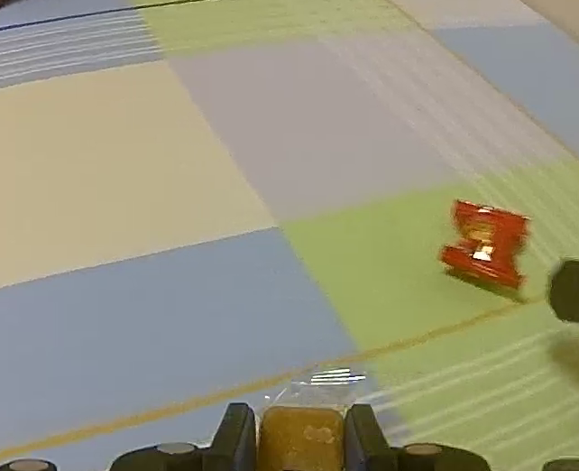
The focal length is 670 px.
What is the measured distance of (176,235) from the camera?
27.0 cm

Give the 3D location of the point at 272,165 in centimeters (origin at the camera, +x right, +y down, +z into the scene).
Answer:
(-0.8, -3.2, 30.7)

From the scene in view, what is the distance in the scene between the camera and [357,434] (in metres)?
0.123

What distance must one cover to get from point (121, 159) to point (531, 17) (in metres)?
0.336

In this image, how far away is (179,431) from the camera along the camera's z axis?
20.7 cm

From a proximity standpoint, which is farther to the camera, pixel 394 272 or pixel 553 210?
pixel 553 210

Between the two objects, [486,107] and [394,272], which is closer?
[394,272]

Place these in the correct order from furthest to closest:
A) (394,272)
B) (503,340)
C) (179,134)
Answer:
(179,134) → (394,272) → (503,340)

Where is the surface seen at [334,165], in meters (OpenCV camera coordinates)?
(0.021, -0.032, 0.312)

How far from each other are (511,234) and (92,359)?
6.74 inches

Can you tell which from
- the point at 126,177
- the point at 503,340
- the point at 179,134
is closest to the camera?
the point at 503,340

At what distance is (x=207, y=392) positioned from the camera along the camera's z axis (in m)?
0.218

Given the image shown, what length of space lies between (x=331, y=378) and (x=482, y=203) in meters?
0.124

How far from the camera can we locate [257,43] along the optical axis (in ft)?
1.281

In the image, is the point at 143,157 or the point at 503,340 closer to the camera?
the point at 503,340

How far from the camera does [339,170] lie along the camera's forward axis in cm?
30.9

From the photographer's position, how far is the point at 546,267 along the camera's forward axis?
27.6 centimetres

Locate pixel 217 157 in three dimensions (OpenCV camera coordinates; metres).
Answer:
(-0.033, -0.036, 0.308)

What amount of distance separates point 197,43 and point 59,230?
6.54 inches

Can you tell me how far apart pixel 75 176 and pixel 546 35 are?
34.4cm

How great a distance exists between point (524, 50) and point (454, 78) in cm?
8.0

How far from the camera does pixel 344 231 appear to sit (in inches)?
11.03

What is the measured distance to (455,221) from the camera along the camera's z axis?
28.4 cm
